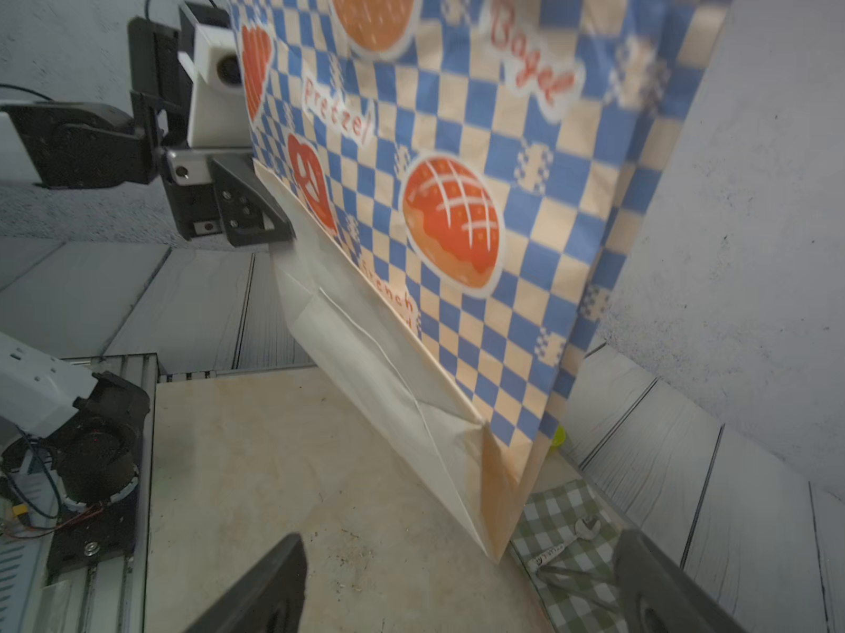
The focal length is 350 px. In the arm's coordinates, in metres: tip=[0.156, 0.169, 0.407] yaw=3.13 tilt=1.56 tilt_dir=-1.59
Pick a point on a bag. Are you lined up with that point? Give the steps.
Bag: at (458, 164)
Where the gripper would land if lowered vertically: below the picture
Gap right in the picture ≈ -0.025 m
Gap up in the picture ≈ 0.068 m
Picture right, in the arm's axes = (cos(yaw), sin(yaw)) = (cos(3.13), sin(3.13)) = (-1.000, 0.012)
Picture up, in the arm's axes = (-sin(yaw), cos(yaw)) = (-0.012, -1.000)
Move = gap right * picture right + gap up * picture up = -0.025 * (-1.000, 0.012) + 0.068 * (-0.012, -1.000) = (0.024, -0.068) m
Goal = tip + move = (0.156, 0.169) + (0.024, -0.068) = (0.180, 0.101) m
Length of the move = sqrt(0.024^2 + (-0.068)^2) = 0.072 m
Lined up (within 0.02 m)? 0.072 >= 0.02, so no
